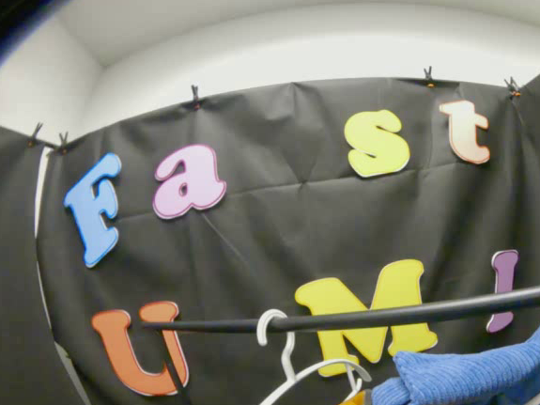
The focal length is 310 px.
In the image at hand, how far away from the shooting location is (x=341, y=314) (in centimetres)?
23.3

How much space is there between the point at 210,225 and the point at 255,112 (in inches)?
14.08

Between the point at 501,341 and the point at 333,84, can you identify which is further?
the point at 333,84

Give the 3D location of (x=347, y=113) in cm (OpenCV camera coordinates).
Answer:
(19.3, -28.5, 77.7)

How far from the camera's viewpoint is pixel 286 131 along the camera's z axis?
784 mm

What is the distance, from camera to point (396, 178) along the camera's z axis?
0.701 m

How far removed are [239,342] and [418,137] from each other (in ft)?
2.506

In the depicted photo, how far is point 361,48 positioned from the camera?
87.5cm

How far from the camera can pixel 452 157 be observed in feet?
2.263

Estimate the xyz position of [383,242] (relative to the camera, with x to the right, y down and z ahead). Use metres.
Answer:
(0.268, 0.107, 0.661)

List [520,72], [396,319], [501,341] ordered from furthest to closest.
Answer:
[520,72] → [501,341] → [396,319]

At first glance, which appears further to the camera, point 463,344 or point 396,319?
point 463,344

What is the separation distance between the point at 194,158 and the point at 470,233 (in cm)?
77.0

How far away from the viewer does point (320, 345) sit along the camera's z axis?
60.5 cm

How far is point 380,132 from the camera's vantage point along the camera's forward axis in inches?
29.45

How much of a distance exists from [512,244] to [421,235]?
29.4 centimetres

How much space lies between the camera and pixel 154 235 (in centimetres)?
75.3

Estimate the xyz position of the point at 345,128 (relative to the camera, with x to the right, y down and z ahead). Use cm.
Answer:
(18.5, -23.0, 76.4)

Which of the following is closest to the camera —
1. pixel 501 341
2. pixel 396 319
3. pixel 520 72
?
pixel 396 319

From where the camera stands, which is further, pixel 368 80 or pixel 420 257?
pixel 368 80

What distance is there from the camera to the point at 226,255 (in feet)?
2.354

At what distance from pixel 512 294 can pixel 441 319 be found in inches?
2.30

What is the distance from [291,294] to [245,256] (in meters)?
0.151
